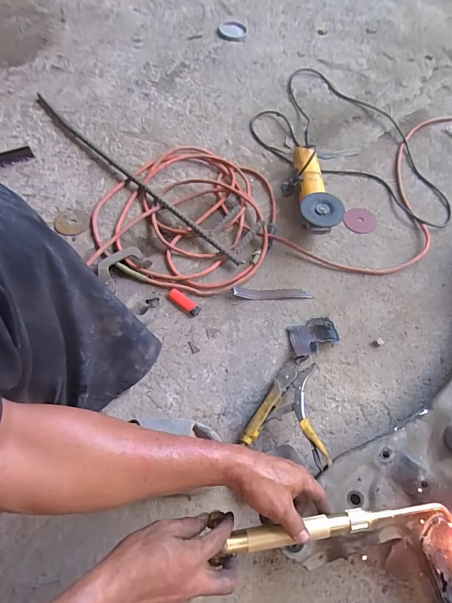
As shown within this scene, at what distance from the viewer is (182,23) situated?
44.71 inches

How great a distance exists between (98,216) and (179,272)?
23.2cm

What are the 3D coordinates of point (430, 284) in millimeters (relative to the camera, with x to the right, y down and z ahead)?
(471, -35, 770)

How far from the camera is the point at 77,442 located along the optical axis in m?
0.340

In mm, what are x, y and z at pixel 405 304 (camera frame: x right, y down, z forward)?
(399, 9, 748)

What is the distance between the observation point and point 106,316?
16.78 inches

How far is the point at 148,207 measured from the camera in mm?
874

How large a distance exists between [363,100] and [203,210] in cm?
64.8

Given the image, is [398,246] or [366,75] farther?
[366,75]

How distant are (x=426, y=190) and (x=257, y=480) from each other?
905 mm

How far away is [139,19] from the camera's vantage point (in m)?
1.151

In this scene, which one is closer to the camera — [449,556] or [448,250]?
[449,556]

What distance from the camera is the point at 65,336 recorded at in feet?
1.281

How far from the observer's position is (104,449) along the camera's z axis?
1.142ft

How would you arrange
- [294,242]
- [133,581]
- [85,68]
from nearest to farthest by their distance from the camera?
1. [133,581]
2. [294,242]
3. [85,68]

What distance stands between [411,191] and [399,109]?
1.116 ft

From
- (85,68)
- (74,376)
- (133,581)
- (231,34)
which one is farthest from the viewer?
(231,34)

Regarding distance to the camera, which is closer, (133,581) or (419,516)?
(133,581)

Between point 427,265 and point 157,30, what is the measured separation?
102.8 centimetres

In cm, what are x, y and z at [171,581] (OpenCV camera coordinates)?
(-5.2, 27.6, 34.1)

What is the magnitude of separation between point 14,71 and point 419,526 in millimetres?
1312

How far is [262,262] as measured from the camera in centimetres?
82.8

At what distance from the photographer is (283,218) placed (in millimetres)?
902
